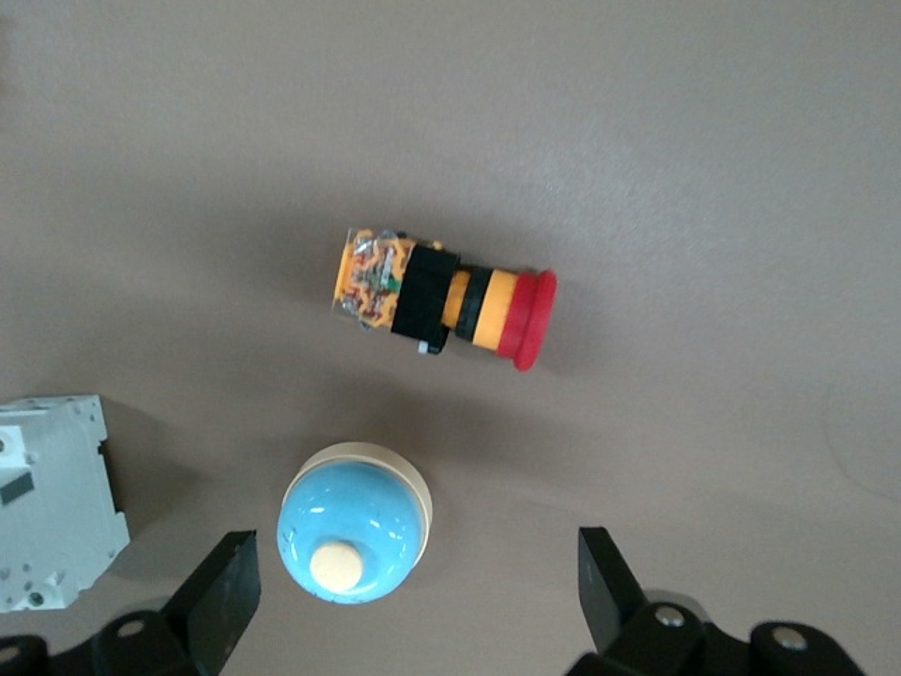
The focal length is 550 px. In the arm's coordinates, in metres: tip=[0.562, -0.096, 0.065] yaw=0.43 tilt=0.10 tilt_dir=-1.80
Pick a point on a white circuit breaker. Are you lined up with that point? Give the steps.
White circuit breaker: at (49, 493)
Going straight down, the gripper lands at: (437, 446)
Offset right in the picture ≈ -0.144 m
Offset up in the picture ≈ -0.005 m
Picture right, in the arm's axes = (cos(yaw), sin(yaw)) = (cos(0.43), sin(0.43)) = (0.909, 0.417)
Picture up, in the arm's axes = (-sin(yaw), cos(yaw)) = (-0.417, 0.909)
Move = offset right * picture right + offset up * picture up = -0.144 * (0.909, 0.417) + (-0.005) * (-0.417, 0.909) = (-0.129, -0.065) m
Goal = tip + move = (0.562, -0.096) + (-0.129, -0.065) = (0.433, -0.161) m
Distance to move = sqrt((-0.129)^2 + (-0.065)^2) = 0.144 m
Lined up (within 0.02 m)? 0.144 >= 0.02, so no
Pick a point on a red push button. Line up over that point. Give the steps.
Red push button: at (444, 299)
Going straight down, the gripper lands at: (437, 446)
Offset right in the picture ≈ 0.007 m
Offset up in the picture ≈ 0.067 m
Picture right, in the arm's axes = (cos(yaw), sin(yaw)) = (cos(0.43), sin(0.43)) = (0.909, 0.417)
Picture up, in the arm's axes = (-sin(yaw), cos(yaw)) = (-0.417, 0.909)
Move = offset right * picture right + offset up * picture up = 0.007 * (0.909, 0.417) + 0.067 * (-0.417, 0.909) = (-0.022, 0.064) m
Goal = tip + move = (0.562, -0.096) + (-0.022, 0.064) = (0.540, -0.032) m
Distance to move = sqrt((-0.022)^2 + 0.064^2) = 0.068 m
Lined up to begin with (within 0.02 m)? 0.068 >= 0.02, so no
